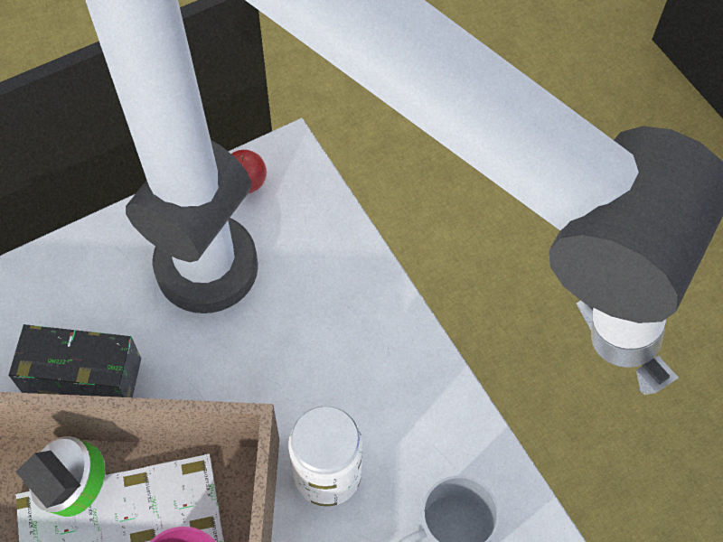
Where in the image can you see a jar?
[326,455]

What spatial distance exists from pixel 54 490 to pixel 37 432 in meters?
0.152

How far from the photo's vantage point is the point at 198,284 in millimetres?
1318

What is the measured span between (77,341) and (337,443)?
0.348 metres

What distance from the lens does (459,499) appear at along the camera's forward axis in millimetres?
1224

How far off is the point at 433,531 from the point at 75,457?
16.22 inches

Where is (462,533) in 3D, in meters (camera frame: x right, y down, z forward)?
(0.116, 0.302, 1.206)

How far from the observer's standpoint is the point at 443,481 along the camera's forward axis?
1.161m

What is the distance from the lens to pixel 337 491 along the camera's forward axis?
1.172m

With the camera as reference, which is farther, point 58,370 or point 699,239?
point 58,370

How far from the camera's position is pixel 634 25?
2748 millimetres

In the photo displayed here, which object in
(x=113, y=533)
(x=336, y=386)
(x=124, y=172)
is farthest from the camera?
(x=124, y=172)

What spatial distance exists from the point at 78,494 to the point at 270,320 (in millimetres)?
327

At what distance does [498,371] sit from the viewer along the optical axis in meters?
2.289

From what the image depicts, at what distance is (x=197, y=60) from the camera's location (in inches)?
58.65

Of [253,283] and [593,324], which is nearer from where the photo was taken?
[593,324]

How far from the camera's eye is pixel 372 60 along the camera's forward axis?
745 mm

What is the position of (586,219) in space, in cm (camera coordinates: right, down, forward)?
(16.1, -3.7, 75.1)
